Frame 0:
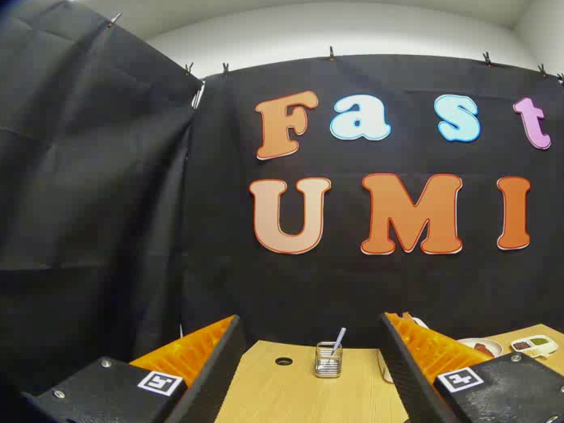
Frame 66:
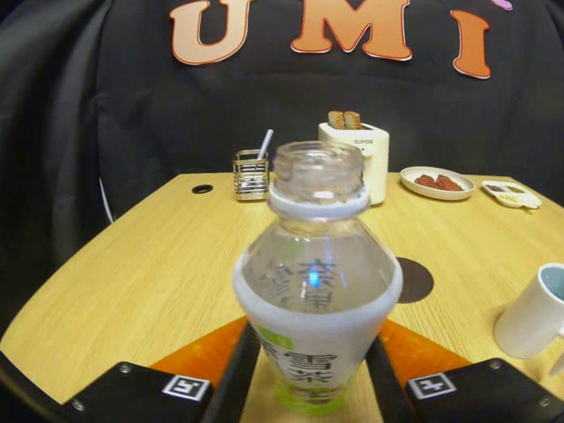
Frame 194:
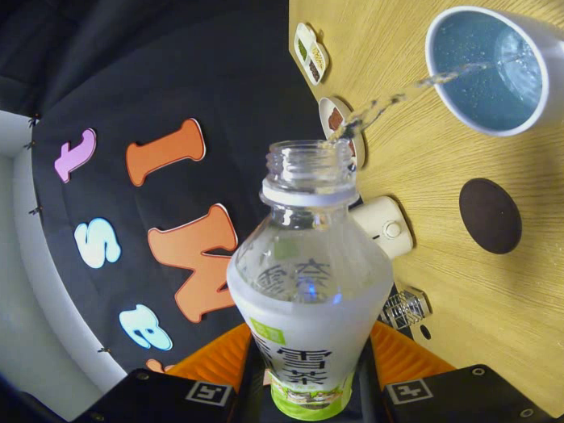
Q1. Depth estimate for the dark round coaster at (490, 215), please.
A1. The distance between the lens and the dark round coaster at (490, 215) is 243 mm.

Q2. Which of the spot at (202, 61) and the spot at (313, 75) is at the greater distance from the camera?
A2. From the camera's viewpoint, the farther of the spot at (202, 61) and the spot at (313, 75) is the spot at (202, 61).

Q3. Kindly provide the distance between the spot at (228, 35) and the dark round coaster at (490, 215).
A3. Measured in 3D, the distance from the spot at (228, 35) to the dark round coaster at (490, 215) is 1070 mm.

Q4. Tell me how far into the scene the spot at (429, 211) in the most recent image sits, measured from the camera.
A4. The estimated depth of the spot at (429, 211) in the most recent image from the camera is 383 mm.

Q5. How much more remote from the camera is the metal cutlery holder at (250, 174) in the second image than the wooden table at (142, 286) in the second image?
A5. Behind the wooden table at (142, 286) in the second image, at a greater camera distance, sits the metal cutlery holder at (250, 174) in the second image, by 245 mm.

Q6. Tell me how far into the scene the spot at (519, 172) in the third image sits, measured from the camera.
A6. The distance between the camera and the spot at (519, 172) in the third image comes out to 178 mm.

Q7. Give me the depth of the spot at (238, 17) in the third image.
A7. The spot at (238, 17) in the third image lies at roughly 788 mm from the camera.

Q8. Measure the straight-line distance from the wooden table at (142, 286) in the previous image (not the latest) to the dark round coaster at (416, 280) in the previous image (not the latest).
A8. The wooden table at (142, 286) in the previous image (not the latest) and the dark round coaster at (416, 280) in the previous image (not the latest) sit about 370 mm from each other.

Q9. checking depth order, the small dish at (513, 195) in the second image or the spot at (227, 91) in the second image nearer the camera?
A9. Between the spot at (227, 91) in the second image and the small dish at (513, 195) in the second image, the nearer to the camera turns out to be the small dish at (513, 195) in the second image.

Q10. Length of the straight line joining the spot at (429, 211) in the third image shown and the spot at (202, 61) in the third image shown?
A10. The distance of the spot at (429, 211) in the third image shown from the spot at (202, 61) in the third image shown is about 945 mm.

